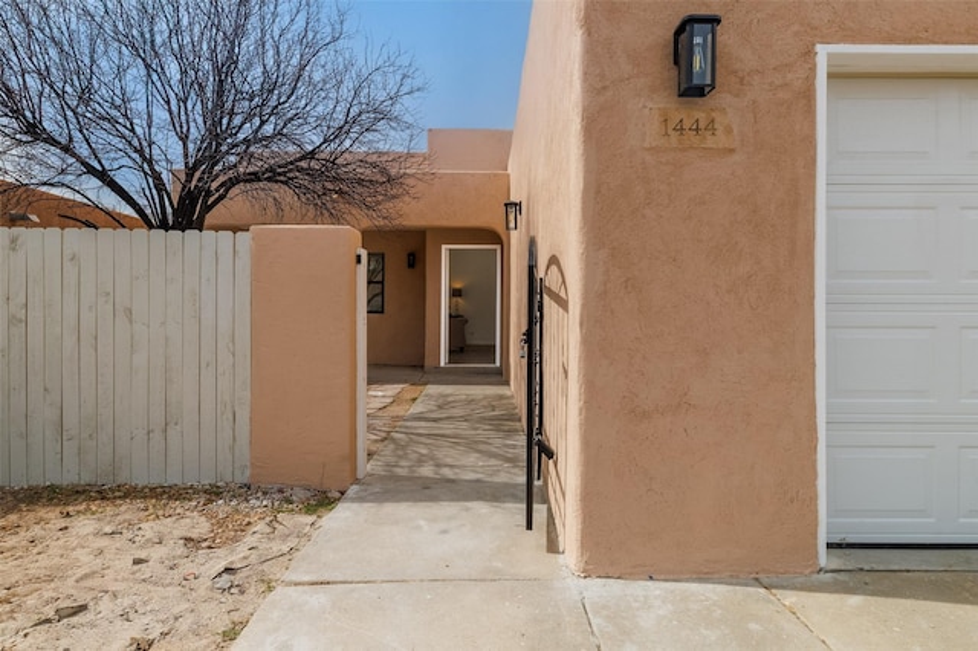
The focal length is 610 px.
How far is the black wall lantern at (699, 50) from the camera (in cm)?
269.5
